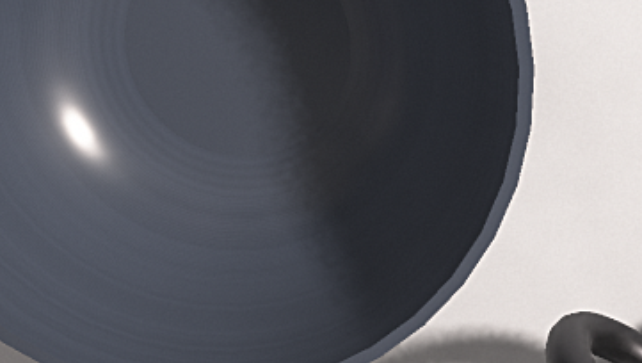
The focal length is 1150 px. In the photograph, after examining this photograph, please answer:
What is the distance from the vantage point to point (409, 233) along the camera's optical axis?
265 millimetres

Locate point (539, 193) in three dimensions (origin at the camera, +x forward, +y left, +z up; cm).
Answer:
(28.9, -5.5, -0.3)

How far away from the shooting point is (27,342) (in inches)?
10.02

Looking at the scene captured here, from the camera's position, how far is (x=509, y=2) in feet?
0.730

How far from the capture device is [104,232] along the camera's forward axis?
28.5 cm

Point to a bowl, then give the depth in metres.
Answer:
[184, 73], 0.289 metres

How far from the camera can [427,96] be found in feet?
0.890

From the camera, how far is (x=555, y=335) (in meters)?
0.241

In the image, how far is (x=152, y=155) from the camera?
0.294 metres

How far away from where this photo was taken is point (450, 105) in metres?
0.264
